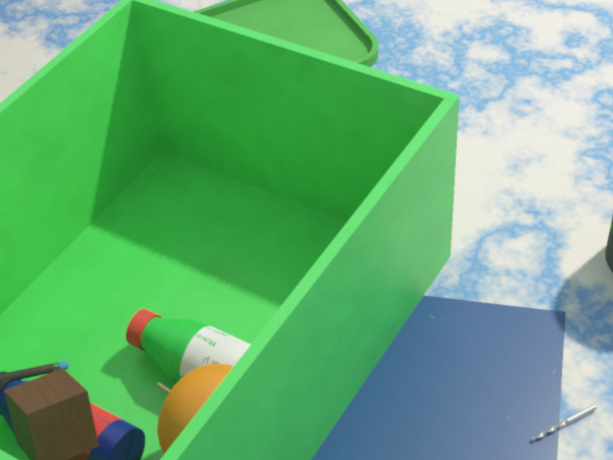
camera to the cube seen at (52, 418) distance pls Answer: approximately 69.9 centimetres
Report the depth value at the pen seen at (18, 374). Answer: approximately 80.6 centimetres
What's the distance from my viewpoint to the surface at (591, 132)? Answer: approximately 101.0 centimetres
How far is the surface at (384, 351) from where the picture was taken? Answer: approximately 84.5 centimetres
